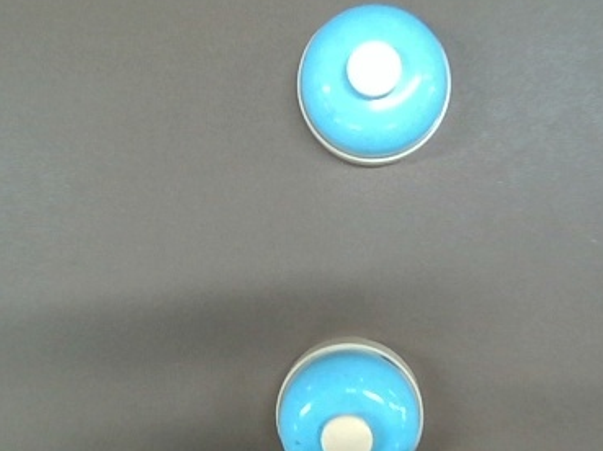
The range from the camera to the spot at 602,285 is 26 cm.
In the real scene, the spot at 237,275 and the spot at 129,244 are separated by 5 cm, point to point.
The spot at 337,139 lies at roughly 25 cm from the camera.
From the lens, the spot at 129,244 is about 29 cm away.
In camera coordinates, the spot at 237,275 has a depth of 28 cm.
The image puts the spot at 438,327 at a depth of 27 cm.
